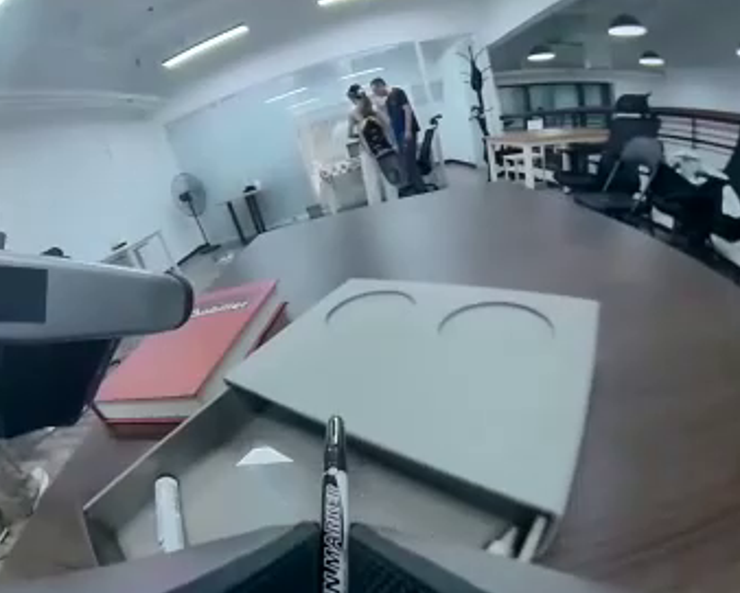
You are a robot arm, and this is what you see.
the spot at (570, 469) or the box at pixel (250, 436) farther away	box at pixel (250, 436)
range the spot at (552, 320) to the box at pixel (250, 436) (m)	0.243
estimated depth of the white marker at pixel (171, 510) (m)	0.163
the spot at (557, 368) depth from viewpoint (m)	0.178
the spot at (565, 491) depth value (m)	0.112
